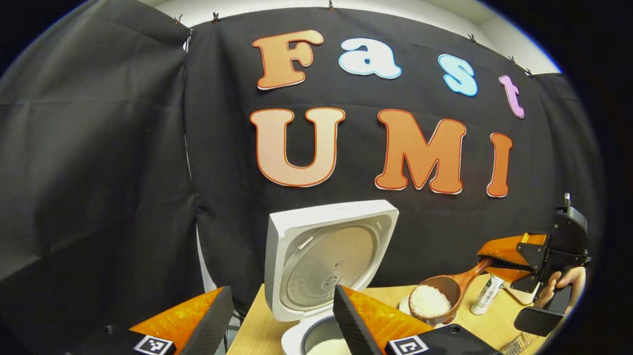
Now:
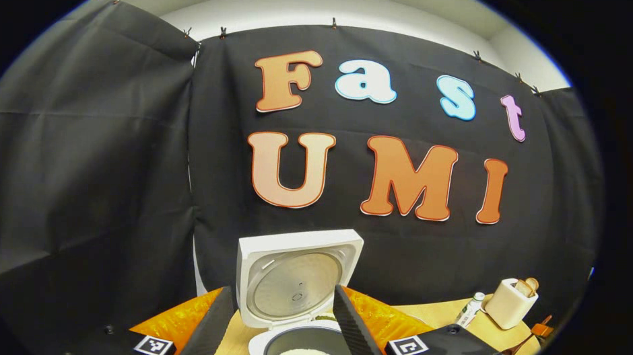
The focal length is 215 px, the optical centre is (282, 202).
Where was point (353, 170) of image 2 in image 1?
[364, 144]
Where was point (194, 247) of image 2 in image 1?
[198, 238]
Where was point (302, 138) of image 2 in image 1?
[309, 113]
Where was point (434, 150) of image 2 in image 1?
[442, 123]
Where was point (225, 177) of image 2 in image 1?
[228, 160]
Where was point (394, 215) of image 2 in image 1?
[409, 189]
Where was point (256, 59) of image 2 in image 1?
[254, 39]
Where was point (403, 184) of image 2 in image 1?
[415, 157]
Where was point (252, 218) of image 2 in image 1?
[259, 201]
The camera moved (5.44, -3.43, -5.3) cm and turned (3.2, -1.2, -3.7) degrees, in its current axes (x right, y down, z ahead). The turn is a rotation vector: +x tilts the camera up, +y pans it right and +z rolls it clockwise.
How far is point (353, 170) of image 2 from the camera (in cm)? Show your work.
Match in image 1: (364, 144)
Lens distortion: too large to triangulate
Depth by eye ≈ 72.3 cm
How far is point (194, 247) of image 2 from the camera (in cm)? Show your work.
Match in image 1: (198, 238)
Lens distortion: too large to triangulate
Depth by eye ≈ 94.0 cm
